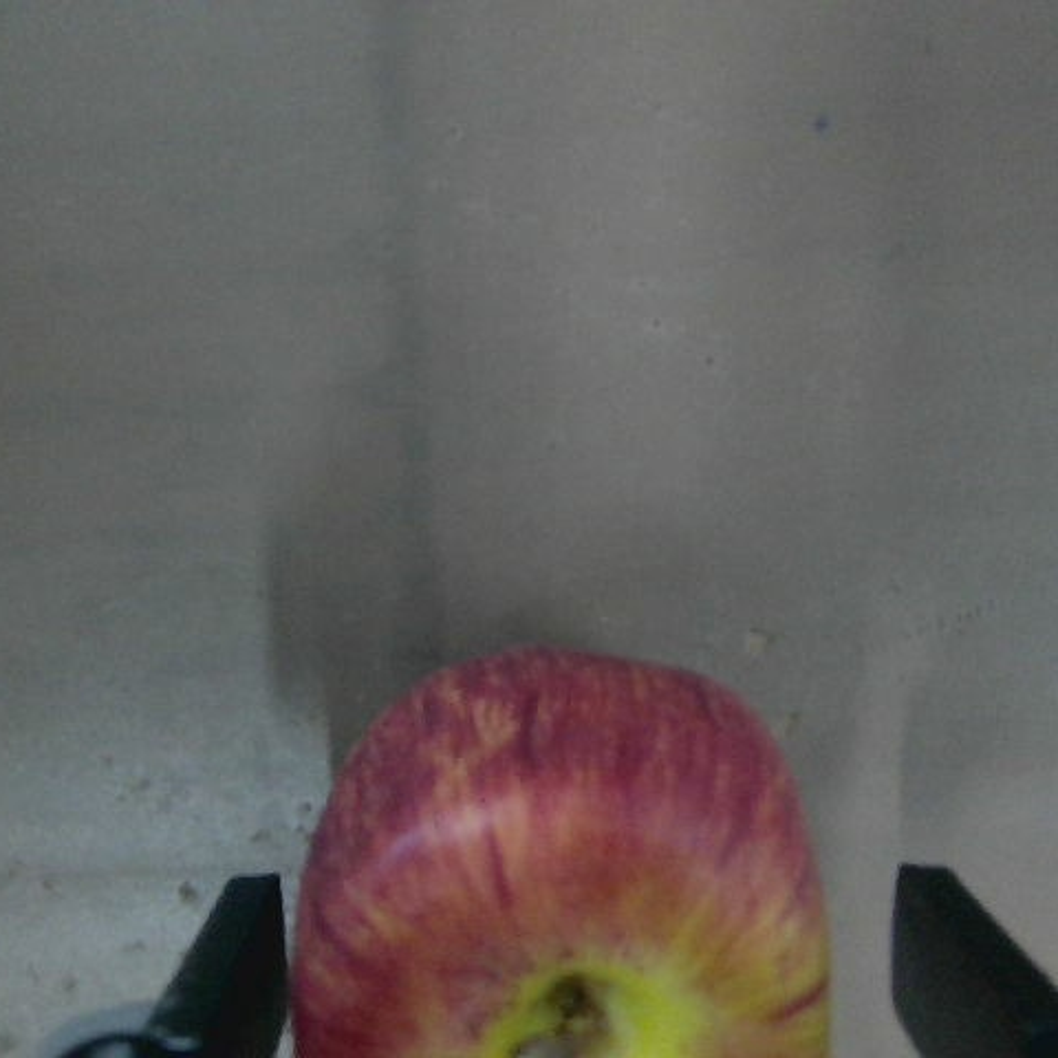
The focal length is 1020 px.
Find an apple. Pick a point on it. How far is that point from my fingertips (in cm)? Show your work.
Where the fingertips would meet: at (583, 900), depth ≈ 16.0 cm
Apple: at (563, 865), depth ≈ 10.4 cm
Ahead = object depth - fingertip depth = 10.4 - 16.0 = -5.6 cm
Right of the fingertips ≈ -0.6 cm
Down from the fingertips ≈ -2.4 cm
Straight-line distance = sqrt(ahead^2 + right^2 + down^2) = sqrt((-5.6)^2 + (-0.6)^2 + (-2.4)^2) = 6.1 cm
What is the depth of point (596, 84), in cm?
14.7
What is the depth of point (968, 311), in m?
0.152
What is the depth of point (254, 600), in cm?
15.6
